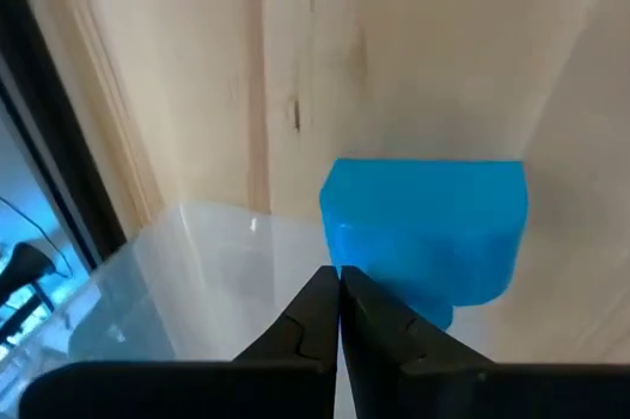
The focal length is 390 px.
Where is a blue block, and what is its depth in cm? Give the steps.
Location: (426, 216)
Edge pixels: (327, 239), (519, 242)
Size in pixels = √((519 - 327)² + (242 - 239)²) = 192 px
Real size ≈ 5.3 cm
Distance from the camera = focal length · real size / size in pixels = 390 · 5.3 / 192 = 10.8 cm
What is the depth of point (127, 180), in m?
0.20
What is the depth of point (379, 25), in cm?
11.1
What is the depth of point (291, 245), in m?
0.18
